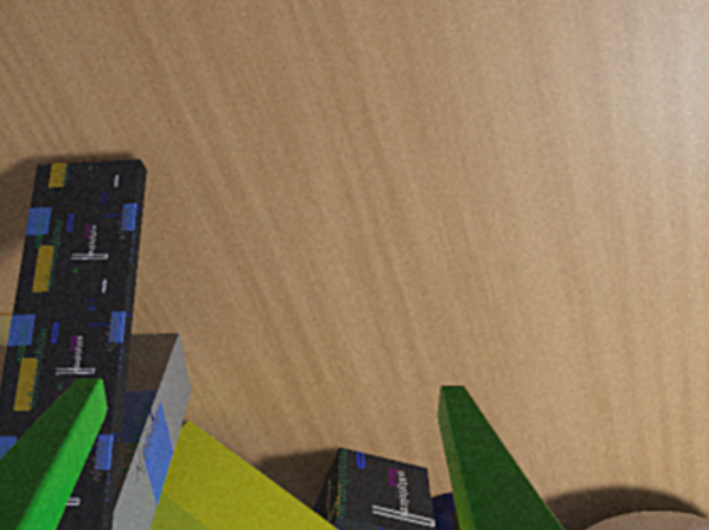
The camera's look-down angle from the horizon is 60°.
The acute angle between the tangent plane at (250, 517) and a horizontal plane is 90°.
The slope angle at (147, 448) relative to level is 90°.
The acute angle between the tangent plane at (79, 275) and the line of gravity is 37°.
